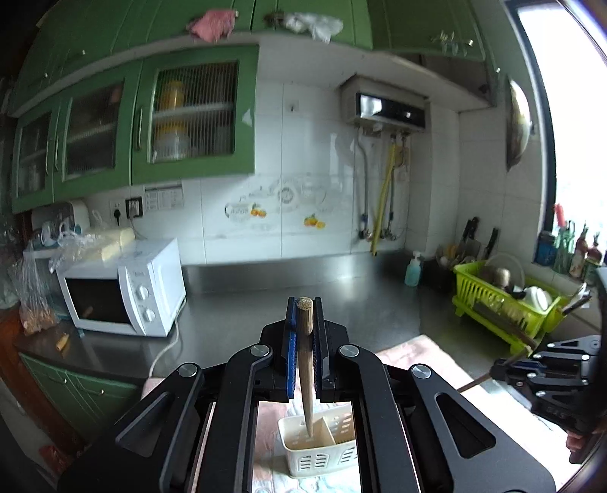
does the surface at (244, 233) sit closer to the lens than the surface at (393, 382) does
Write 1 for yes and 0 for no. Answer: 0
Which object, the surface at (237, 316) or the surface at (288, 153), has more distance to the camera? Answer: surface at (288, 153)
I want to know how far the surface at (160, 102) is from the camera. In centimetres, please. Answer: 50
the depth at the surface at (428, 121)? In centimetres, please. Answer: 87
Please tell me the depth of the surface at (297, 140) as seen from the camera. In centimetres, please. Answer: 90
